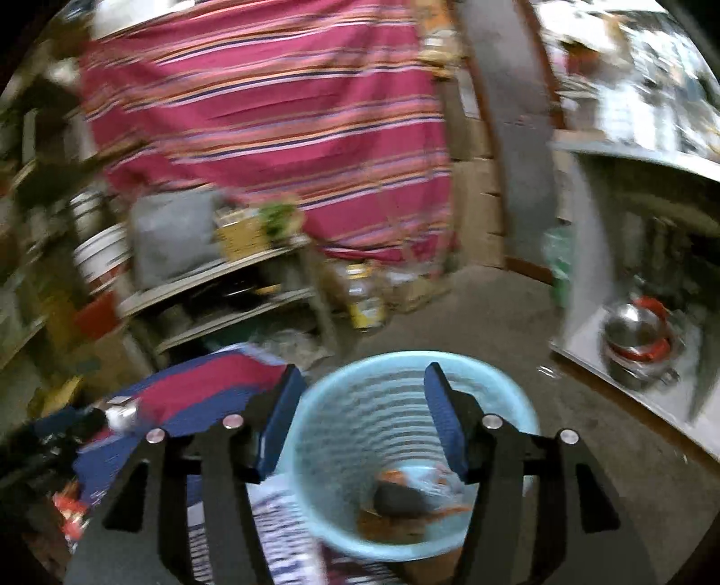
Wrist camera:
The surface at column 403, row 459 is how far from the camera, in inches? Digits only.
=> 15.6
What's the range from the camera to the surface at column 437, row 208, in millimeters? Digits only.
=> 1559
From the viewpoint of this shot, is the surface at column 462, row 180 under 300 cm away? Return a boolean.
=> True
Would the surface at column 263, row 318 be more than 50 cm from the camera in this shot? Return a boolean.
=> True
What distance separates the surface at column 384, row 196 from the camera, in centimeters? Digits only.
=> 143.6
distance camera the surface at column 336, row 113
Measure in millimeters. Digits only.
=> 1175
